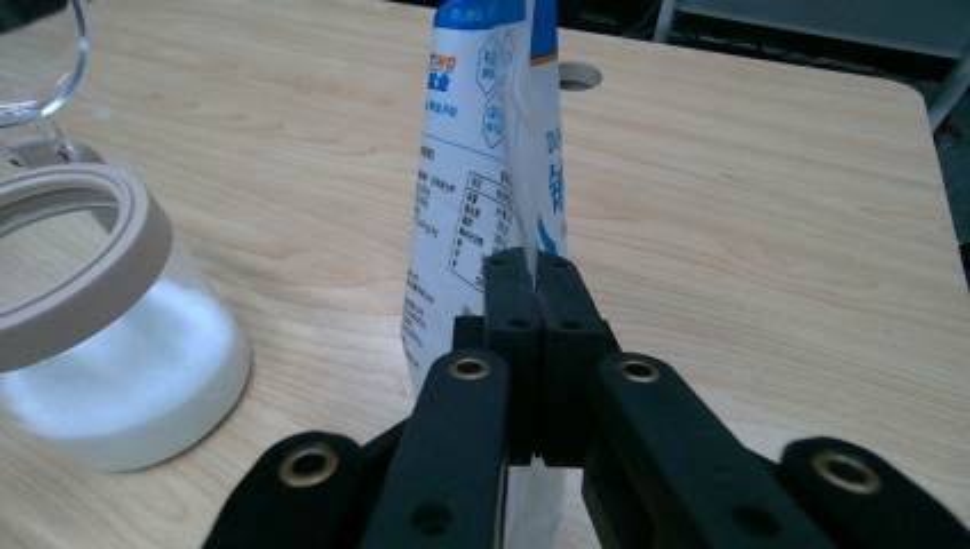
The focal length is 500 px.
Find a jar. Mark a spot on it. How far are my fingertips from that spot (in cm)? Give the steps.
Where the fingertips would meet: pixel (523, 303), depth ~ 11.2 cm
Jar: pixel (126, 348), depth ~ 15.7 cm
Forward = object depth - fingertip depth = 15.7 - 11.2 = 4.5 cm
Right of the fingertips ~ -12.2 cm
Down from the fingertips ~ 1.7 cm
Straight-line distance = sqrt(forward**2 + right**2 + down**2) = sqrt(4.5**2 + (-12.2)**2 + 1.7**2) = 13.1 cm
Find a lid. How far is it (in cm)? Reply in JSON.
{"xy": [49, 321], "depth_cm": 13.6}
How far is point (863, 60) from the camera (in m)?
1.31
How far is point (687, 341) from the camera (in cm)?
22.8
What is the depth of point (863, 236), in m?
0.27
